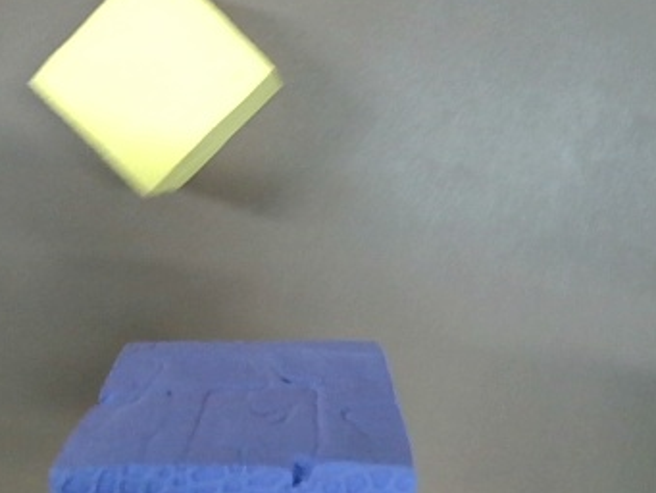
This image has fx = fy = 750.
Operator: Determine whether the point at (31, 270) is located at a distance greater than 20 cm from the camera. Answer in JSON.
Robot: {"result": true}
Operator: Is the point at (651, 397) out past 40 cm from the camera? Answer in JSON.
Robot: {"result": false}
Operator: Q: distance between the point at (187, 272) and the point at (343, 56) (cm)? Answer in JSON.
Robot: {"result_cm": 11.4}
